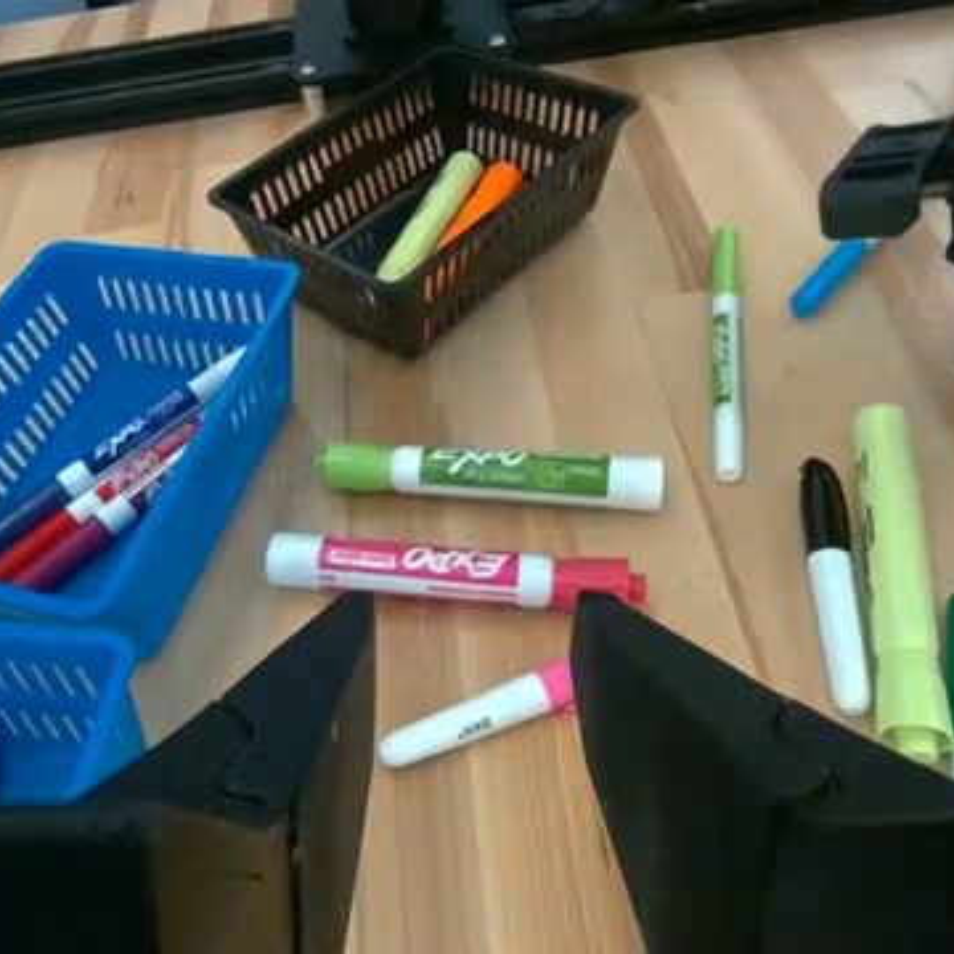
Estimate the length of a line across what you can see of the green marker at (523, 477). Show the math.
Actual size ≈ 11.7 cm
Endpoints: (321, 468), (660, 484)
Apparent size = sqrt((660 - 321)^2 + (484 - 468)^2) = 339 px
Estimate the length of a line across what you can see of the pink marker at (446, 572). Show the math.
Actual size ≈ 12.2 cm
Endpoints: (265, 558), (646, 589)
Apparent size = sqrt((646 - 265)^2 + (589 - 558)^2) = 382 px
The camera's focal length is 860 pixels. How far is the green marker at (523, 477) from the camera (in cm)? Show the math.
Distance = focal length * actual size / apparent size = 860 * 11.7 / 339 = 29.7 cm
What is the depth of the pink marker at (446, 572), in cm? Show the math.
Distance = focal length * actual size / apparent size = 860 * 12.2 / 382 = 27.5 cm
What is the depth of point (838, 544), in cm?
26.6
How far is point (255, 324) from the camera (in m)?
0.333
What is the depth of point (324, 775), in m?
0.070
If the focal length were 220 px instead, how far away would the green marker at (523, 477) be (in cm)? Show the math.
Distance = focal length * actual size / apparent size = 220 * 11.7 / 339 = 7.6 cm
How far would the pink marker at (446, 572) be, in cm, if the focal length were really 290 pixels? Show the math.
Distance = focal length * actual size / apparent size = 290 * 12.2 / 382 = 9.3 cm
